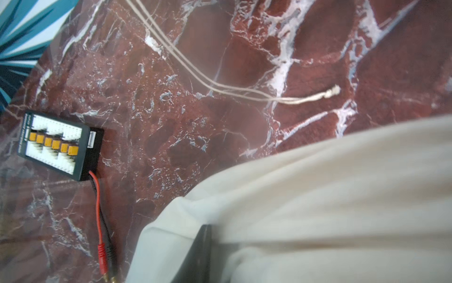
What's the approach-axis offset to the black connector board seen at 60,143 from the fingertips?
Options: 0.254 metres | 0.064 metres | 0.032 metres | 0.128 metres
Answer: 0.128 metres
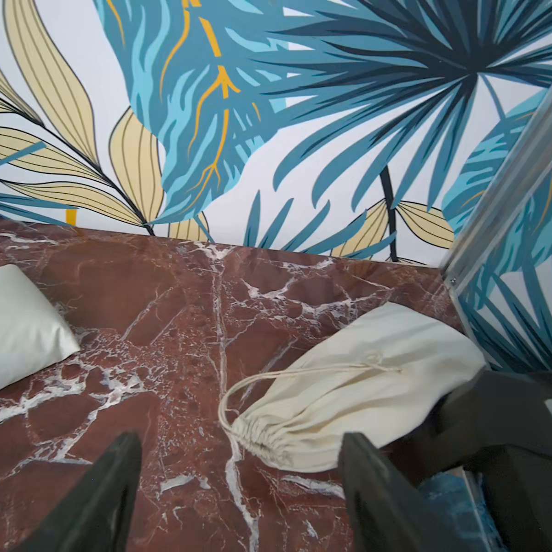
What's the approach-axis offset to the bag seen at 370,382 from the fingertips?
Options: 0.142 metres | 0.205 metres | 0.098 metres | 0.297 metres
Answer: 0.142 metres
